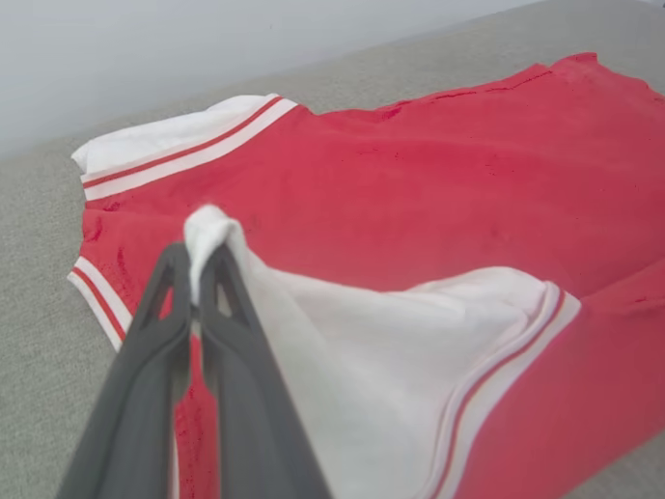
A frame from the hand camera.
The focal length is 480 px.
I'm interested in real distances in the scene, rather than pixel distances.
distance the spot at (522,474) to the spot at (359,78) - 32.4 centimetres
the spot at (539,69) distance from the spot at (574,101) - 5.7 centimetres
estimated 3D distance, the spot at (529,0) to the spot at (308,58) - 41.3 centimetres
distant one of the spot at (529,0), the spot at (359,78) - the spot at (529,0)
